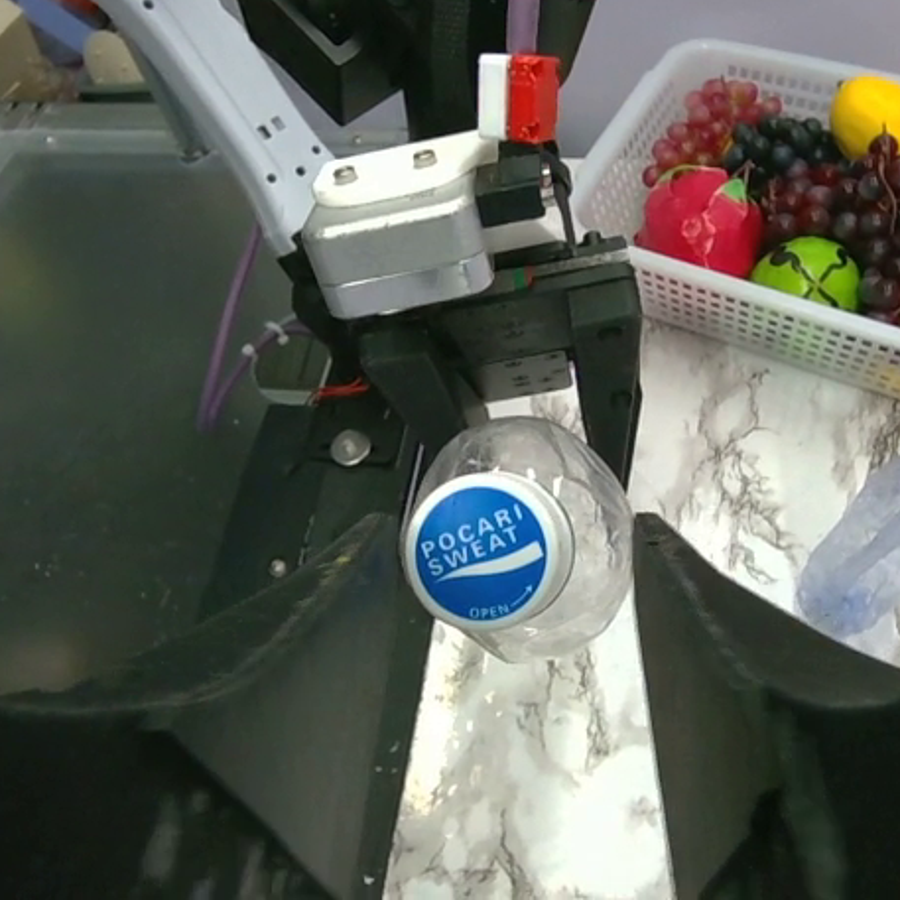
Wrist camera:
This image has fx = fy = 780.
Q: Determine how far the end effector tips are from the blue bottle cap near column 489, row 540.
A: about 0.010 m
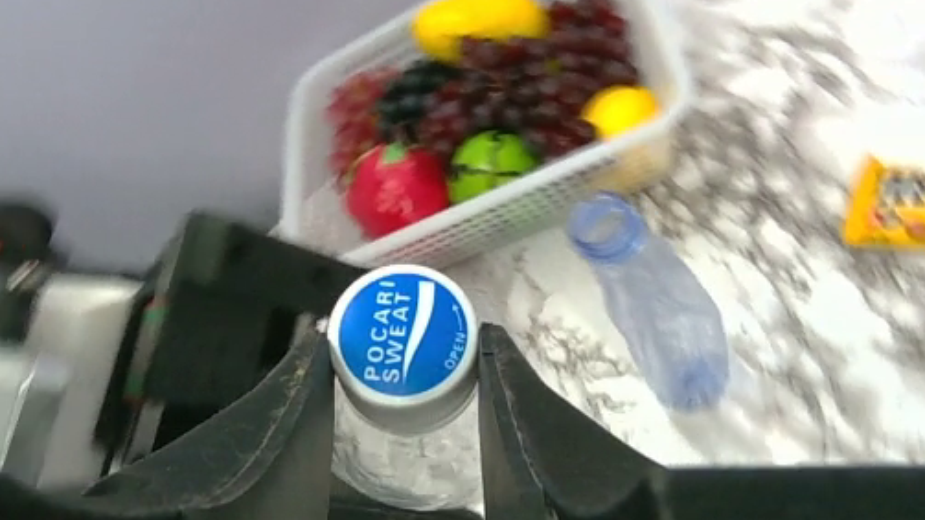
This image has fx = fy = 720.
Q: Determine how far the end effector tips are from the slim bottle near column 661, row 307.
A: about 0.274 m
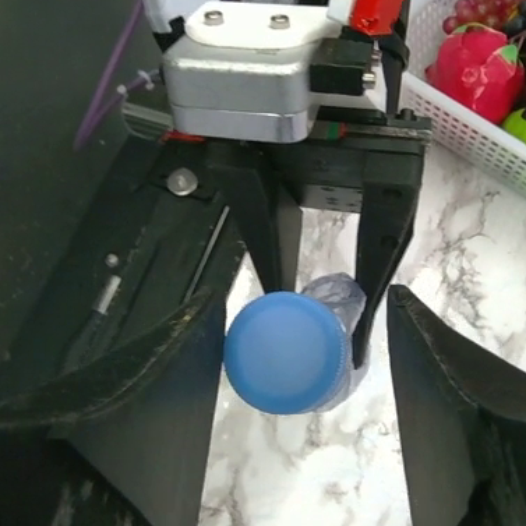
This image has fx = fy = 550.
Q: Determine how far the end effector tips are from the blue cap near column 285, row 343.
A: about 0.014 m
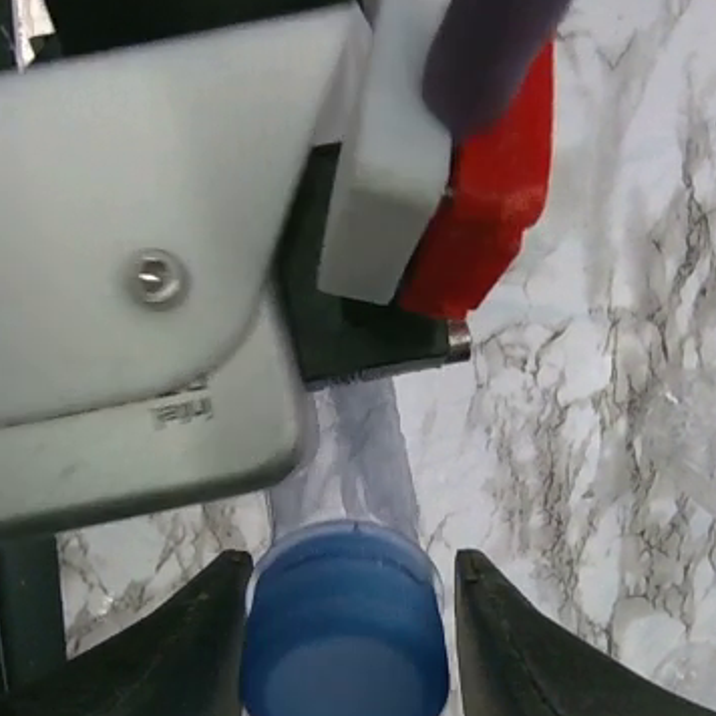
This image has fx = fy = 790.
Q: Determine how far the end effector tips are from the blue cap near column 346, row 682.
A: about 0.034 m
